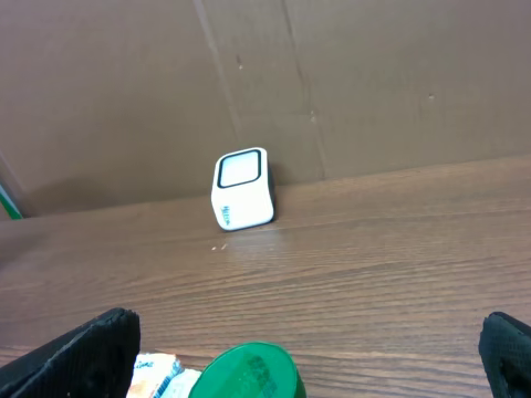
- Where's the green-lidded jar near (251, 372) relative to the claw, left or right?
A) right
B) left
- B) left
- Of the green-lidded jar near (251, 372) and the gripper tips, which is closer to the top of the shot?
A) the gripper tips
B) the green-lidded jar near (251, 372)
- A) the gripper tips
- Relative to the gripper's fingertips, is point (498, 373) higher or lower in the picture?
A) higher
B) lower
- B) lower
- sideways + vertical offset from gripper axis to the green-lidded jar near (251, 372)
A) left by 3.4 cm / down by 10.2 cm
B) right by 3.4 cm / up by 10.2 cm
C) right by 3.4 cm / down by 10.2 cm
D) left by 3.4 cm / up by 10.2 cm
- A) left by 3.4 cm / down by 10.2 cm
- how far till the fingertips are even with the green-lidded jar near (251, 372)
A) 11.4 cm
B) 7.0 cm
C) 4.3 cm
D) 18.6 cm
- B) 7.0 cm
